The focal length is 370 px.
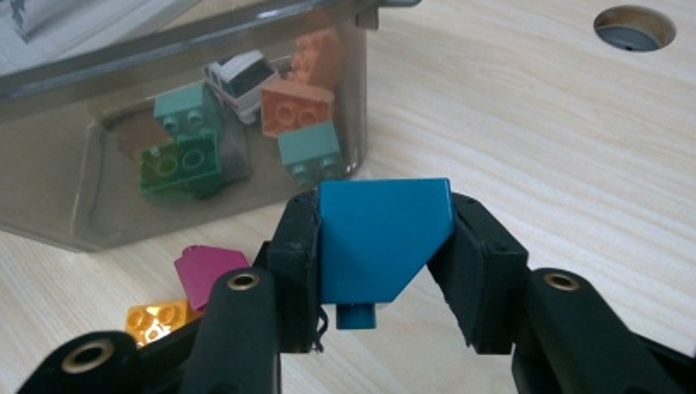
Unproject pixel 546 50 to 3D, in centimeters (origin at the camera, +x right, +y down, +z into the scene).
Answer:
(14.0, -10.3, 25.9)

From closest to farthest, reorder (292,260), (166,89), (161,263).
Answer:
(292,260) → (166,89) → (161,263)

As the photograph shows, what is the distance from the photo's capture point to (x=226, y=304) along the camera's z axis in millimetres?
64

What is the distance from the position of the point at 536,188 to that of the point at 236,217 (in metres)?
0.177

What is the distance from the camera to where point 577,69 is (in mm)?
247

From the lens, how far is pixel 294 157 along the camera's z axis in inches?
7.39

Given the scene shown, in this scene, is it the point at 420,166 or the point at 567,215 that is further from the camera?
the point at 420,166

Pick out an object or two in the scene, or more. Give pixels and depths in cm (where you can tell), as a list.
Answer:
- blue slope-sided plastic brick (381, 239): 8.8 cm
- clear plastic bin (89, 222)

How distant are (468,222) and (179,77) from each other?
0.334 feet

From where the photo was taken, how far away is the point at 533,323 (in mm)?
65

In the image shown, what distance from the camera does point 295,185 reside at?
21.2 cm

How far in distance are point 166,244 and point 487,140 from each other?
0.677ft

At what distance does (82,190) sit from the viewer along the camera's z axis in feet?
0.541

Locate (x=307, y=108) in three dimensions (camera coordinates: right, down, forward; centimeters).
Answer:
(-1.7, -3.8, 15.9)

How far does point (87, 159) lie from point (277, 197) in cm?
9.6

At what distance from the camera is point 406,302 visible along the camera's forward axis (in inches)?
7.37

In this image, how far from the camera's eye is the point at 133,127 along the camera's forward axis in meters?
0.138

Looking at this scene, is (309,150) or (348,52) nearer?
(348,52)
